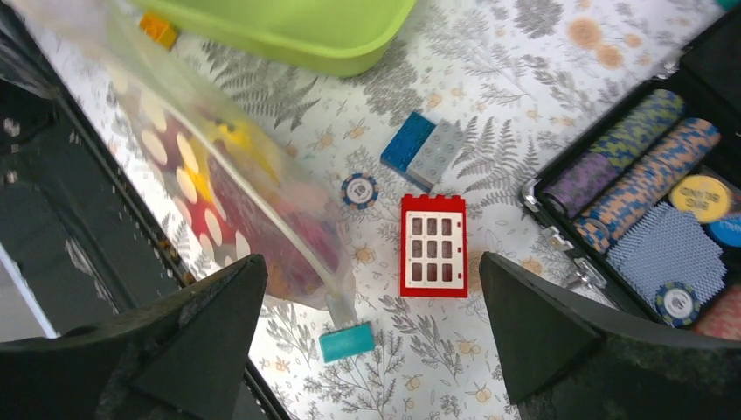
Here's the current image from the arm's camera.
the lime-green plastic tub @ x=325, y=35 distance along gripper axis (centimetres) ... 36.0
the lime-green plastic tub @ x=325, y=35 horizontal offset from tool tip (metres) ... left 0.056
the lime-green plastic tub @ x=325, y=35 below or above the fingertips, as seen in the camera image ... above
